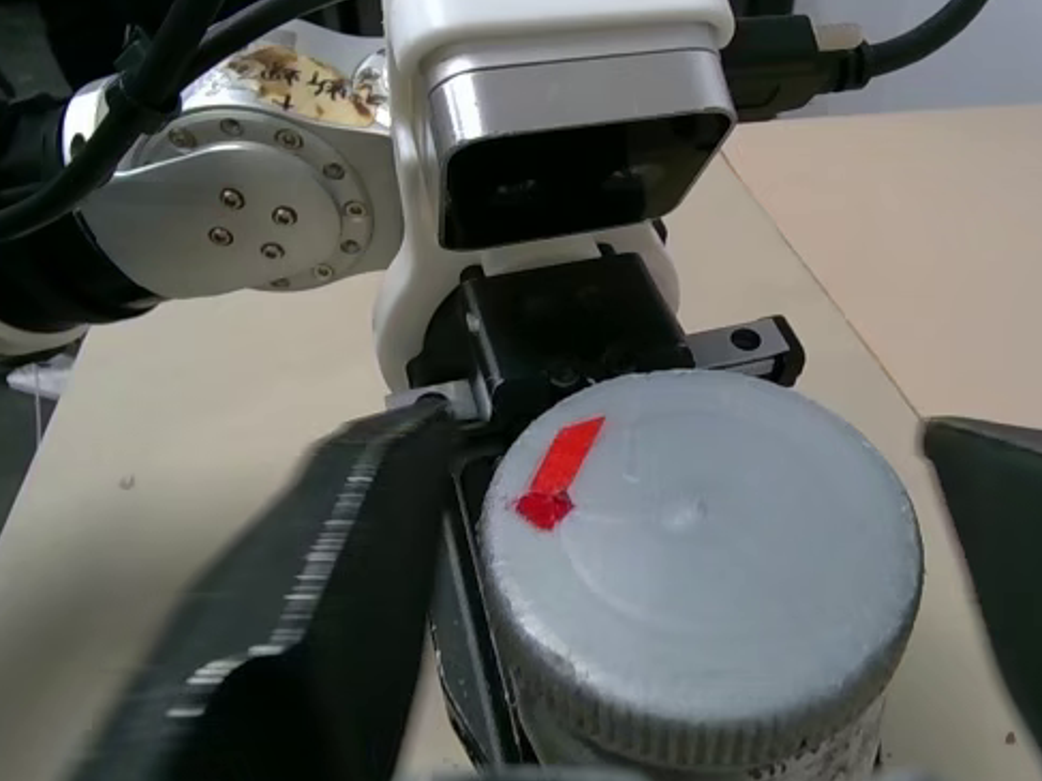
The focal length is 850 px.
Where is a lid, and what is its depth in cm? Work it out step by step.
Pixel: (694, 557)
Edges: (486, 569), (921, 569)
Apparent size = 921 - 486 = 435 px
True size ≈ 4.6 cm
Distance from the camera = focal length * true size / apparent size = 850 * 4.6 / 435 = 9.0 cm
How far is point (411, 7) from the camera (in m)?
0.11
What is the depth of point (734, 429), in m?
0.10
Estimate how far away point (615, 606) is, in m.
0.08
